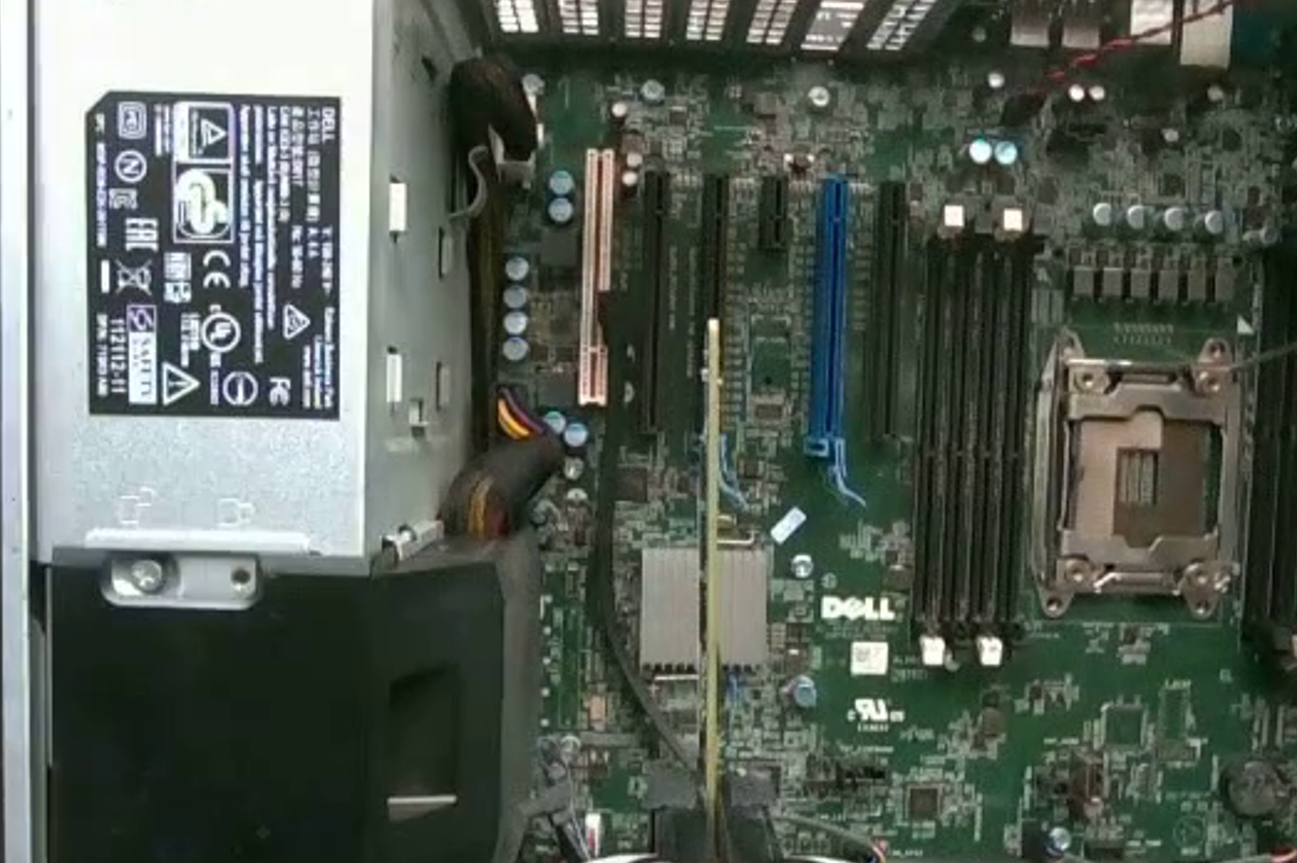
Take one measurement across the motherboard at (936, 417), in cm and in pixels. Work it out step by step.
True size: about 29.1 cm
Opposite edges: (933, 854), (940, 53)
Apparent size = sqrt((940 - 933)^2 + (854 - 53)^2) = 801 px
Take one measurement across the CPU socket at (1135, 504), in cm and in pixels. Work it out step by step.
True size: about 8.4 cm
Opposite edges: (1132, 594), (1140, 361)
Apparent size = sqrt((1140 - 1132)^2 + (594 - 361)^2) = 233 px
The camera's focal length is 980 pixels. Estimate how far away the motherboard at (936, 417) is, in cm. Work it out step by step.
Depth = focal length * true size / apparent size = 980 * 29.1 / 801 = 35.6 cm
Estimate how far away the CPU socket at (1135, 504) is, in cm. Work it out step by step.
Depth = focal length * true size / apparent size = 980 * 8.4 / 233 = 35.3 cm
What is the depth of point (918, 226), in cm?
34.7
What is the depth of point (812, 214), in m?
0.345
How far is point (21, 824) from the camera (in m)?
0.200
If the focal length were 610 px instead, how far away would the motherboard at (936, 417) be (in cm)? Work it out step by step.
Depth = focal length * true size / apparent size = 610 * 29.1 / 801 = 22.2 cm
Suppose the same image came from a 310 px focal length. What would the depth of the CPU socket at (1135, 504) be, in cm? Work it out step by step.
Depth = focal length * true size / apparent size = 310 * 8.4 / 233 = 11.2 cm
